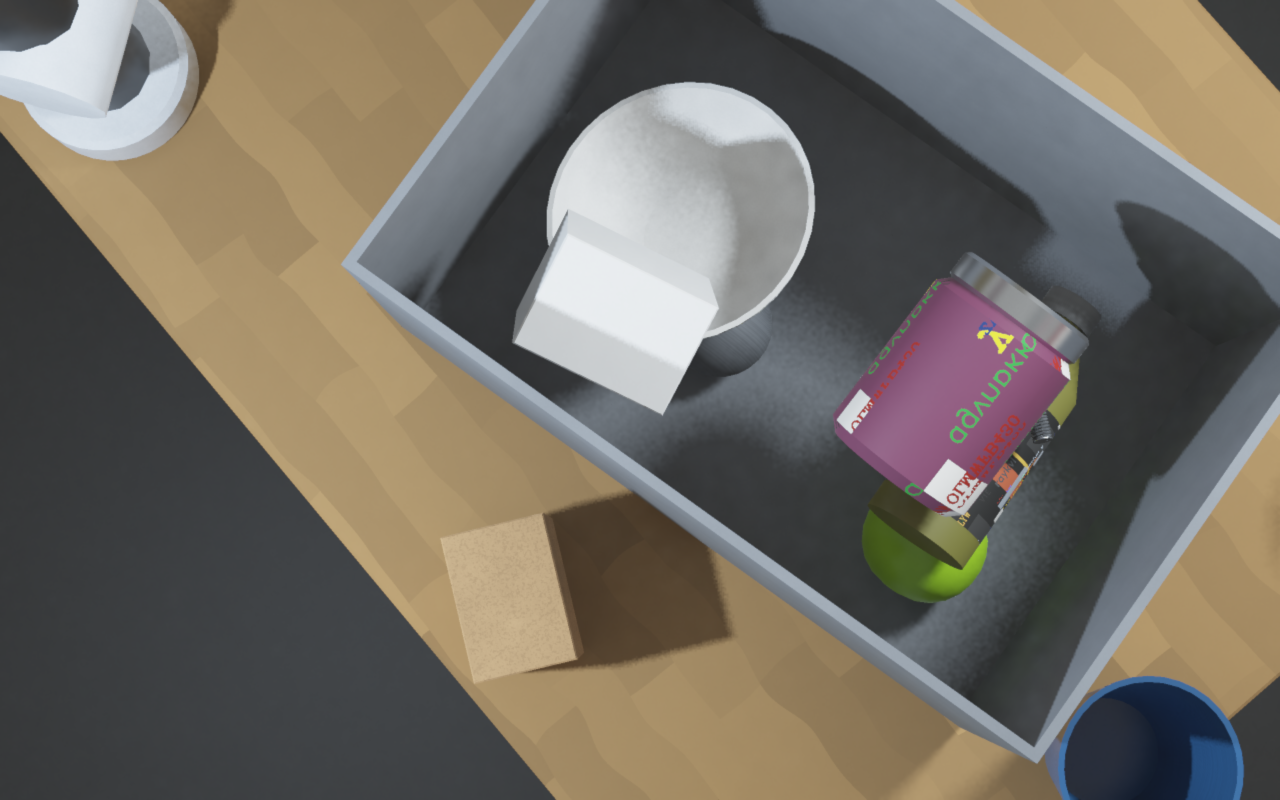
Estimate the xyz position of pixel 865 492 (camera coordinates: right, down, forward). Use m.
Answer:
(0.125, 0.051, 1.107)

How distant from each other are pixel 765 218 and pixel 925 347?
17.6 centimetres

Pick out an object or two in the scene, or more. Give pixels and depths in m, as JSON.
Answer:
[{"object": "jar", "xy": [959, 386], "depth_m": 0.906}, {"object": "cup", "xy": [1146, 745], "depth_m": 1.093}]

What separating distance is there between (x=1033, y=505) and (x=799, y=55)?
0.931 feet

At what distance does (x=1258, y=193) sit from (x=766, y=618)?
365mm

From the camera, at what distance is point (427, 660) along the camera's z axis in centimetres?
186.9

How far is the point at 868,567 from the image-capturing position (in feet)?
3.62

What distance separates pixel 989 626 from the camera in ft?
3.61

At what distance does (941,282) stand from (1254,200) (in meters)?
0.29

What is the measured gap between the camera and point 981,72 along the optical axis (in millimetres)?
958

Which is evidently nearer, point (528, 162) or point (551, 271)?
point (551, 271)

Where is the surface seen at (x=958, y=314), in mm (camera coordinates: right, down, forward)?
(145, -39, 911)

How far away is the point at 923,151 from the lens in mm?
1125

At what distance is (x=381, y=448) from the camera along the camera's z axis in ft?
3.65

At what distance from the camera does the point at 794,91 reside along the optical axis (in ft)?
3.70

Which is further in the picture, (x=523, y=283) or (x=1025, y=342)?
(x=523, y=283)

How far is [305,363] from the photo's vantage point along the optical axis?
111.9cm

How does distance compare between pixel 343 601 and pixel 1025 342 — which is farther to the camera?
pixel 343 601
